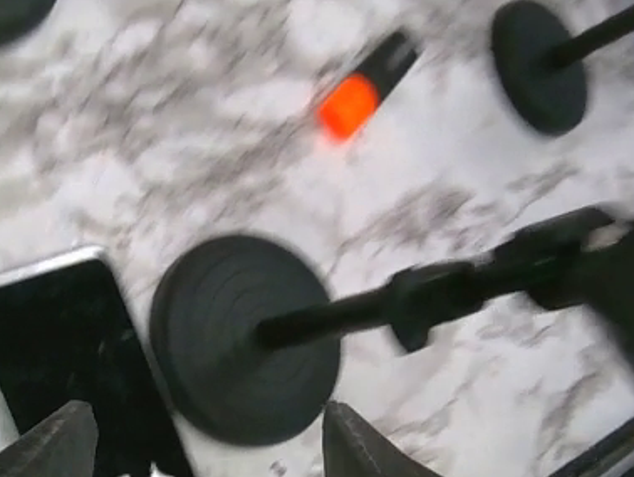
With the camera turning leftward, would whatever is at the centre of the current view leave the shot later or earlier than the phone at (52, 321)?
Earlier
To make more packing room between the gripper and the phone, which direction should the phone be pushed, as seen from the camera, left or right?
Left
